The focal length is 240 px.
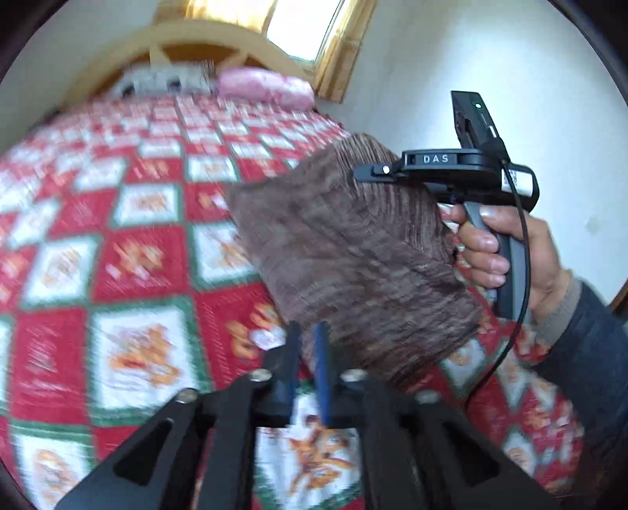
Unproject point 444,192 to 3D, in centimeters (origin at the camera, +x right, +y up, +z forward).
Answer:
(12.4, 6.6, 18.6)

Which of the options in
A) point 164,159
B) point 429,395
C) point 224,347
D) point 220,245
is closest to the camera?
point 429,395

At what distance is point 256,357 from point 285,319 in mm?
34

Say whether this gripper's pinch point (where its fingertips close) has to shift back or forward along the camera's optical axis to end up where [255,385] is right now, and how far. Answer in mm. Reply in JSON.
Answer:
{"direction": "back", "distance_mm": 57}

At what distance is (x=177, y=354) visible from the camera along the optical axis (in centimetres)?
12.1

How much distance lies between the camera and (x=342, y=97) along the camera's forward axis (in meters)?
1.442

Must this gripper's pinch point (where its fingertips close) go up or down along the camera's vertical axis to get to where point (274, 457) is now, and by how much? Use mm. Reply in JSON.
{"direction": "down", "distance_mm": 64}

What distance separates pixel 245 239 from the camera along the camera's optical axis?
206 millimetres

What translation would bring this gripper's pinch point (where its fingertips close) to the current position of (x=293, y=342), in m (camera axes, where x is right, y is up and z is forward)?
(-0.006, 0.001, -0.029)

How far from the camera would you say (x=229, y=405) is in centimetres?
6.3

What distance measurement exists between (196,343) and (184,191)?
18.4cm

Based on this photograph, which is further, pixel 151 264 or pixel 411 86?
pixel 411 86

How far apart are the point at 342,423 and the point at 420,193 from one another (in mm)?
201

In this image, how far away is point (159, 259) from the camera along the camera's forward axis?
0.544 ft

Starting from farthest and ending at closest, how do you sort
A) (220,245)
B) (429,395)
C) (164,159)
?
1. (164,159)
2. (220,245)
3. (429,395)

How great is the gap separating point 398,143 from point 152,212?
82.78 inches

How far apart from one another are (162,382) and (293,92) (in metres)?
1.332

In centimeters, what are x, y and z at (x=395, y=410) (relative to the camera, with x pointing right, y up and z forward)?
(2.7, -4.5, 6.1)

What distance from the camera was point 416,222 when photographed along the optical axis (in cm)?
20.9

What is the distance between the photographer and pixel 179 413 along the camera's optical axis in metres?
0.057

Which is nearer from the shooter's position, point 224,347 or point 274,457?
point 274,457

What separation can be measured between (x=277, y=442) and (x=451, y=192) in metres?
0.227

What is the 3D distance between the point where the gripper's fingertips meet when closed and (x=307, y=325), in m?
0.021

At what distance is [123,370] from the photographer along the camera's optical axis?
9.7 cm

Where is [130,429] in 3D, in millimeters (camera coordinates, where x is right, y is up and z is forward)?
(-90, -84, 75)

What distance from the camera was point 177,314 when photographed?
14.0 centimetres
